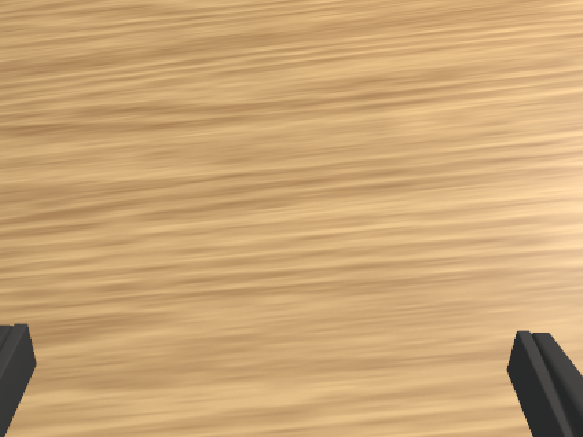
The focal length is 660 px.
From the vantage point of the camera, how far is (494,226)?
0.829 ft

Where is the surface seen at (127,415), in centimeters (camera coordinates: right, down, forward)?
(-5.7, 6.8, 23.1)

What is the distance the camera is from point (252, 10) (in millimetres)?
323

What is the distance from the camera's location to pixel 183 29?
321mm

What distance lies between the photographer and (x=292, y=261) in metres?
0.254

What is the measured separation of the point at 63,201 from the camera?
0.910ft

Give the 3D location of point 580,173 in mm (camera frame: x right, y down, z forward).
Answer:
(115, -18, 260)

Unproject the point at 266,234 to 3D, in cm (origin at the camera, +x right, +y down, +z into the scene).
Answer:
(-1.0, 0.6, 26.1)

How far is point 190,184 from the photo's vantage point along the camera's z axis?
275mm

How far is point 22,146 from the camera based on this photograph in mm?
294

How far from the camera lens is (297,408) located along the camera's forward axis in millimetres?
227

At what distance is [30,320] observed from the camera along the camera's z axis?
0.252 metres
